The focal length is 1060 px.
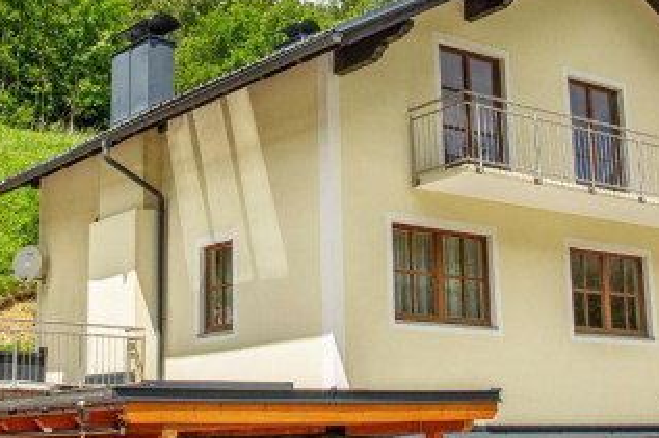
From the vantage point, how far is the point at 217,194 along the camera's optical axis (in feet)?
51.7

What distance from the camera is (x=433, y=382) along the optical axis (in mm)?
13993

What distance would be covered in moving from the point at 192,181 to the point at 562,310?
19.4 ft

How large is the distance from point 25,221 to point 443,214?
18.9 meters

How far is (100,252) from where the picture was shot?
693 inches

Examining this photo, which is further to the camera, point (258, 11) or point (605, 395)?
point (258, 11)

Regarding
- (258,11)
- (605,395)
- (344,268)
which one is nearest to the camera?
(344,268)

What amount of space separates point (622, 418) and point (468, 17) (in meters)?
6.50

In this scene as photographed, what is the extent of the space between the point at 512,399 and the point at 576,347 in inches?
64.7

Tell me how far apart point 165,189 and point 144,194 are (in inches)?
13.2

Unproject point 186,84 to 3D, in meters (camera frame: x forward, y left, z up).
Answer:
(40.88, 5.48, 5.16)

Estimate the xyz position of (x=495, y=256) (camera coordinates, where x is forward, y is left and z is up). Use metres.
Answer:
(15.11, -2.37, -0.54)

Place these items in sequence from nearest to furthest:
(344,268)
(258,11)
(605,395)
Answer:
(344,268) < (605,395) < (258,11)

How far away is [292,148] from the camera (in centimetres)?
1443

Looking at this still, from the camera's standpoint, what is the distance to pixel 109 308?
17.2 m

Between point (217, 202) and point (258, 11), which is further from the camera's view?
point (258, 11)

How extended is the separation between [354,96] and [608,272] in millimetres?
5409

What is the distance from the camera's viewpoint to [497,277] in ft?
49.4

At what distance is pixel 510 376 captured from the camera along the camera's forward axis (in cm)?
1486

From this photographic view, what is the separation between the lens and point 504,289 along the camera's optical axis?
1510cm

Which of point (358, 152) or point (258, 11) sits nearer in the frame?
point (358, 152)

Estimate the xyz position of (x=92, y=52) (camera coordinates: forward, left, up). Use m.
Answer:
(42.87, 9.48, 6.65)

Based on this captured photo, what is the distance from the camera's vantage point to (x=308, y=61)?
46.7 ft
